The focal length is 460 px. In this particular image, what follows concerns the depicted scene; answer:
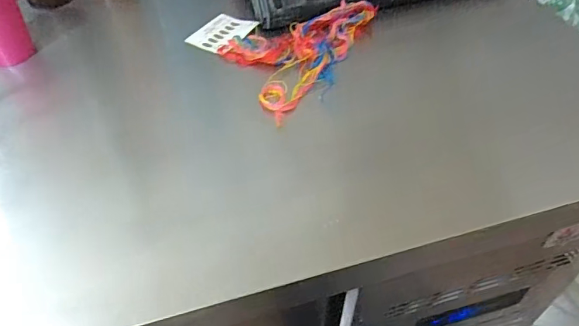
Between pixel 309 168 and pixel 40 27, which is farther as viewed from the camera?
pixel 309 168

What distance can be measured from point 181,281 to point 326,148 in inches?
17.45

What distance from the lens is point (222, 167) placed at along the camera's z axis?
988 mm

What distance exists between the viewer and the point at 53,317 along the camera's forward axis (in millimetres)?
924

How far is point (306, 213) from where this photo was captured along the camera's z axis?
960mm

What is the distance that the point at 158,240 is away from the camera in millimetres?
1009

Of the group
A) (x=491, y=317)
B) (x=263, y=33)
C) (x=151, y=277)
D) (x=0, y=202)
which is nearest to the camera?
(x=263, y=33)

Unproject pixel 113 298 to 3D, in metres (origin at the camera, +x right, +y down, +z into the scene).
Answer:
(-0.383, 0.295, 0.979)

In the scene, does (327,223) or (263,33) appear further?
(327,223)

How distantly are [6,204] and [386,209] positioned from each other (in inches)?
27.86

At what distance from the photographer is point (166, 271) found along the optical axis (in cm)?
101.7

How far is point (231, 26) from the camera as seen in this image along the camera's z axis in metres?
0.585

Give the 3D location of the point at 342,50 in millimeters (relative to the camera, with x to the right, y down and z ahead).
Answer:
(60, -129, 543)

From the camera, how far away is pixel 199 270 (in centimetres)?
102.4

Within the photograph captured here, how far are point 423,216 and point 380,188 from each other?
92mm

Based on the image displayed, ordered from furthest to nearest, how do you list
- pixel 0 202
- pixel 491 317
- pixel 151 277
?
pixel 151 277, pixel 0 202, pixel 491 317

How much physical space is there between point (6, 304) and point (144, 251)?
0.282 meters

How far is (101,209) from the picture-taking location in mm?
950

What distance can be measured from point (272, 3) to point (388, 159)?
407mm

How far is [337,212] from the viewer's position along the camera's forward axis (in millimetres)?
928

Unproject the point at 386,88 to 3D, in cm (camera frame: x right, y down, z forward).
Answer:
(16.8, -13.0, 82.7)

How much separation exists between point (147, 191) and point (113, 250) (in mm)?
148

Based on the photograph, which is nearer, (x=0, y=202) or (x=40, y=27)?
(x=40, y=27)
